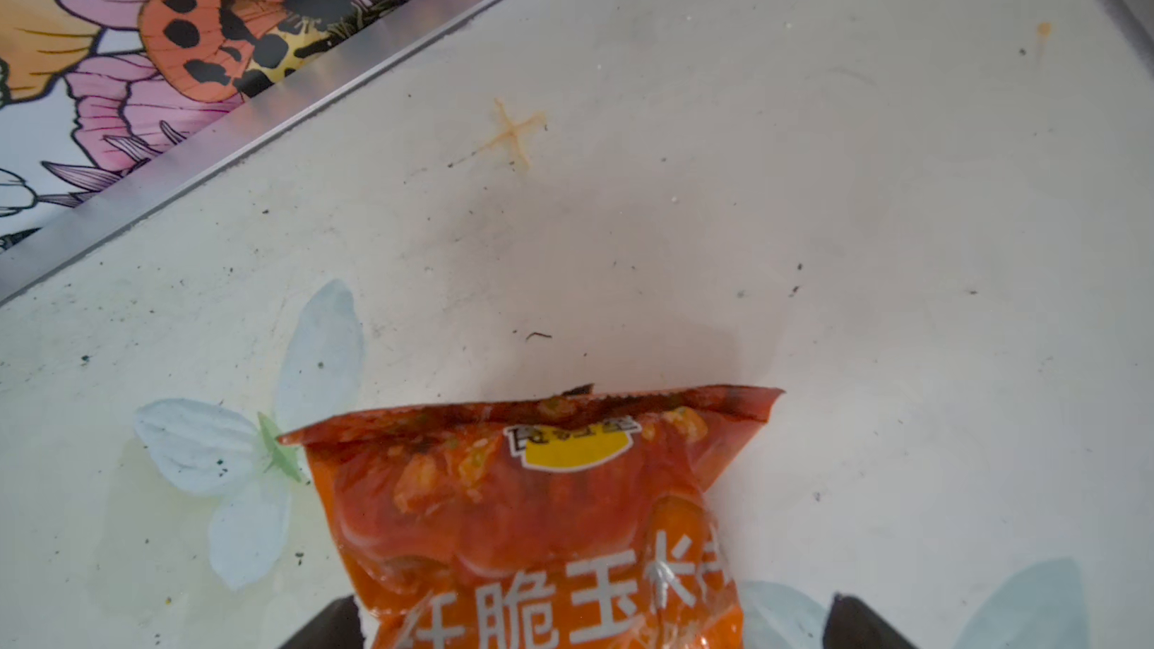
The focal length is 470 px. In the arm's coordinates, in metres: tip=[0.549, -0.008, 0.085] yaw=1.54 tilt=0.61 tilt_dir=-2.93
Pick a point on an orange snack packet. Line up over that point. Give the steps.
Orange snack packet: at (544, 514)
Going straight down, the gripper lands at: (588, 624)
Error right in the image ≈ -0.011 m
Error up in the image ≈ 0.019 m
Image right, in the arm's axes = (cos(yaw), sin(yaw)) = (cos(1.54), sin(1.54)) = (0.031, 1.000)
Image up, in the arm's axes = (-sin(yaw), cos(yaw)) = (-1.000, 0.031)
Move = error right × image right + error up × image up = -0.011 × (0.031, 1.000) + 0.019 × (-1.000, 0.031) = (-0.019, -0.010) m
Target = tip + move = (0.549, -0.008) + (-0.019, -0.010) = (0.530, -0.018) m
Length of the move = √((-0.019)² + (-0.010)²) = 0.021 m
Lined up before the move (within 0.02 m)? 0.021 ≥ 0.02, so no
